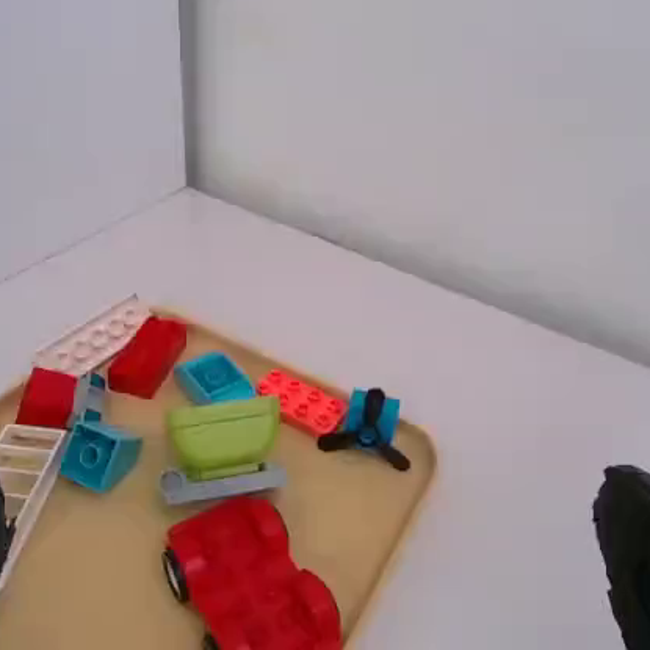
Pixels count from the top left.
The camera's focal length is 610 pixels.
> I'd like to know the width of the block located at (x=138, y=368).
Probably around 3.6 centimetres.
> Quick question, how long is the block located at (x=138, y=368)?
6.3 centimetres or so.
